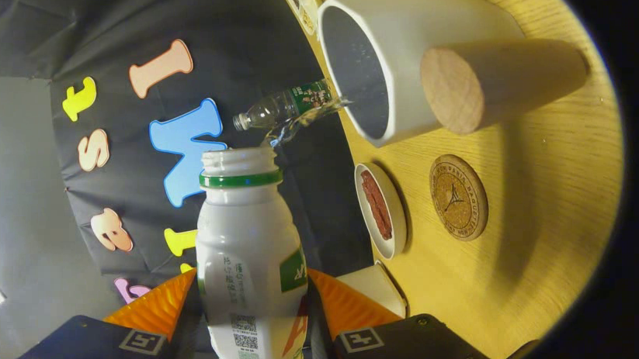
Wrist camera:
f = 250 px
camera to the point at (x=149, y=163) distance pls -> 72.0 cm
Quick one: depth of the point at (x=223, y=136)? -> 72.2 cm
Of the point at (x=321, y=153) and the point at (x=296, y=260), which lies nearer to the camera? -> the point at (x=296, y=260)
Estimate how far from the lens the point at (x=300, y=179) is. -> 75.3 cm
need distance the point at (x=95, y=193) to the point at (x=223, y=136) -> 62.6 cm
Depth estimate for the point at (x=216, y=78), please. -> 68.1 cm
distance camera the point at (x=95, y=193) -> 72.2 cm
